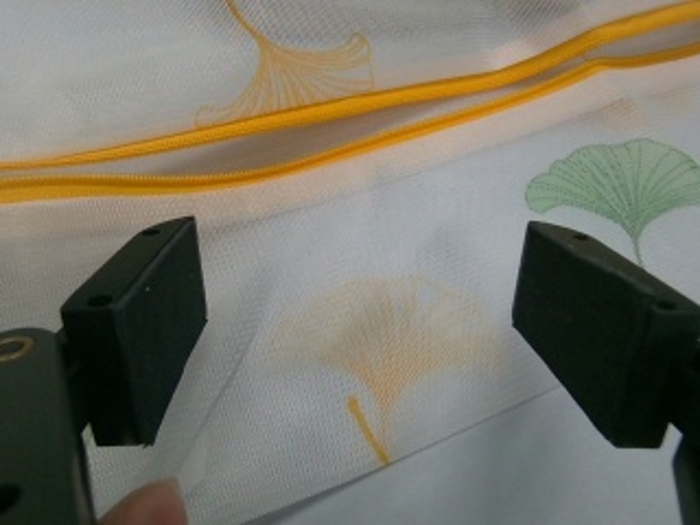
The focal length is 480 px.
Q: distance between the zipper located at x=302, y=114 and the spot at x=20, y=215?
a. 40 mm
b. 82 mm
b.

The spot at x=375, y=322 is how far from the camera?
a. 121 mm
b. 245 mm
a.

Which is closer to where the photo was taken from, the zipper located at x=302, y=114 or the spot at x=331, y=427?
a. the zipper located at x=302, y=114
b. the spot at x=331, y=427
b.

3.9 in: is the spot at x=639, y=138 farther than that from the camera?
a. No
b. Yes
b.

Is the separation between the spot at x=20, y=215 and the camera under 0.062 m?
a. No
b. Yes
a.

